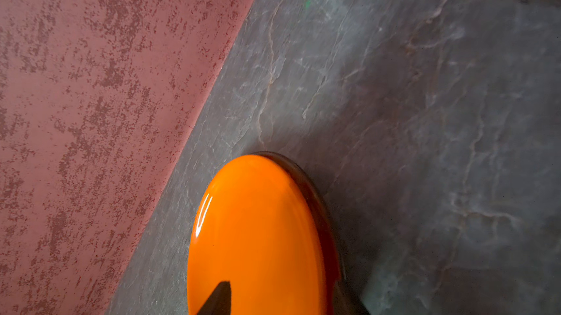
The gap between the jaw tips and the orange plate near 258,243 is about 6.8 cm.
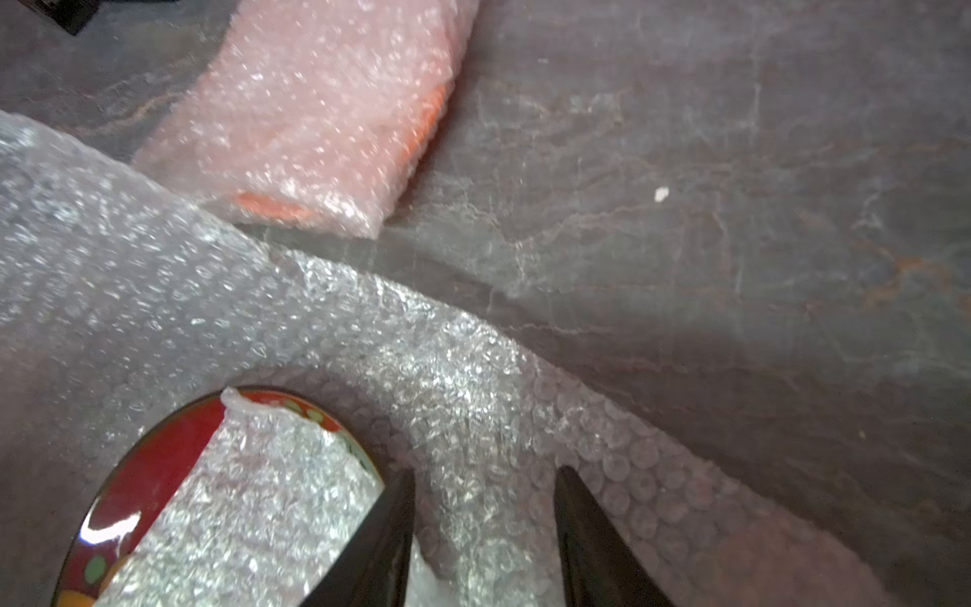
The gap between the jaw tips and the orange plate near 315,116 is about 16.5 cm.
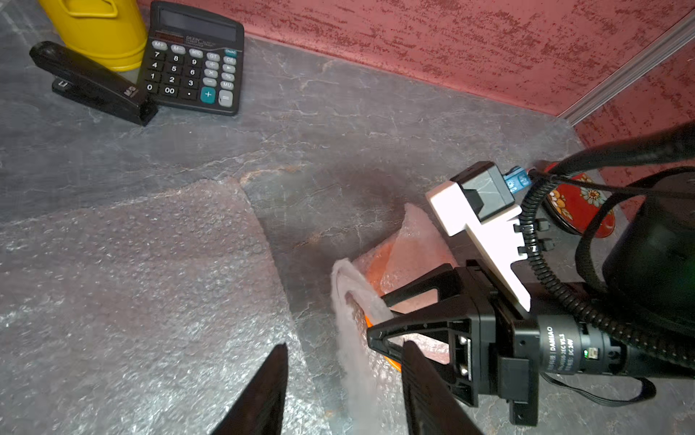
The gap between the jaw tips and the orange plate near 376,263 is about 19.7 cm.
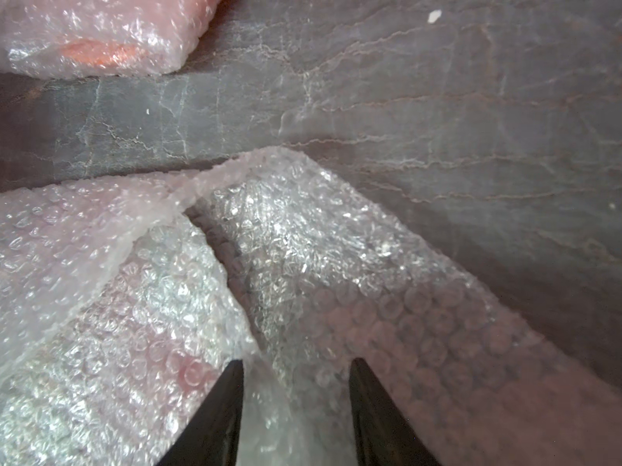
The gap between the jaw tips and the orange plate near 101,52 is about 19.0 cm.
